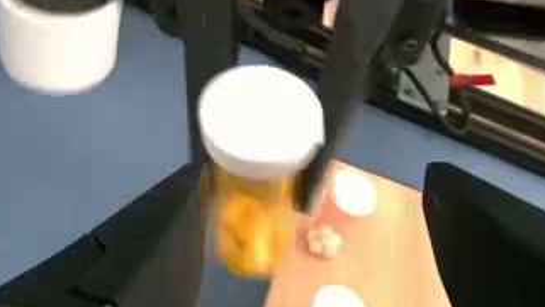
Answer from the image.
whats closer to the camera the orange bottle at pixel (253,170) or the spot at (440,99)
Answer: The orange bottle at pixel (253,170).
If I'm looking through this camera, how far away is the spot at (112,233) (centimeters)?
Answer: About 7.6 cm.
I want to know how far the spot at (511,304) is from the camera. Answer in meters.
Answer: About 0.079 m.
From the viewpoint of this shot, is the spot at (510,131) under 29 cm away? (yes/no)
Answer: No.
